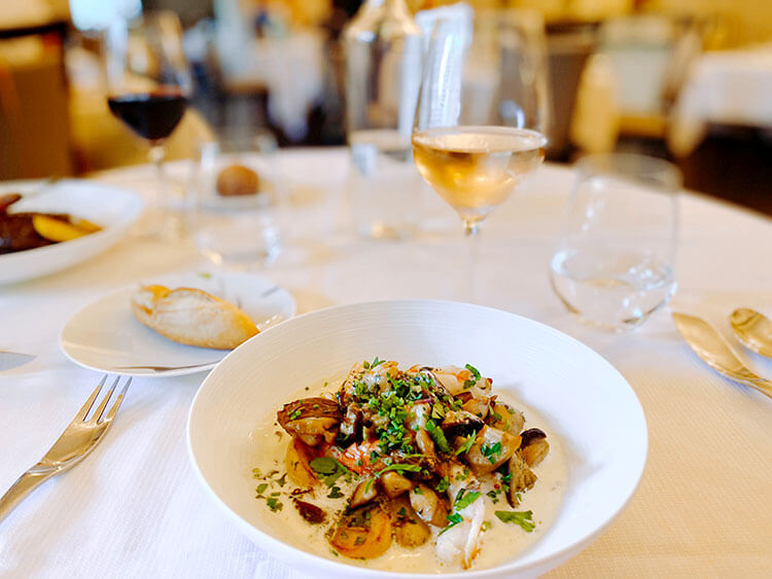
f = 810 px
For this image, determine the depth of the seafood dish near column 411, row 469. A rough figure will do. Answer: It's roughly 0.36 m from the lens.
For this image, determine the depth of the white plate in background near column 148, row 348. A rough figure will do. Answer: It's roughly 0.49 m from the lens.
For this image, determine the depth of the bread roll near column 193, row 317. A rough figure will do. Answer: It's roughly 0.48 m from the lens.
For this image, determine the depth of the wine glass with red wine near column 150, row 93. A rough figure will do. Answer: It's roughly 0.69 m from the lens.
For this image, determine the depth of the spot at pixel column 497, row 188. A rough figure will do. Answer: It's roughly 0.51 m from the lens.
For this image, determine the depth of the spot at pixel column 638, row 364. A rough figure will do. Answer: It's roughly 0.50 m from the lens.
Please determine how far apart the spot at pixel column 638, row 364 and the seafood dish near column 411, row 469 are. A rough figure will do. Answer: I'd say 0.20 m.
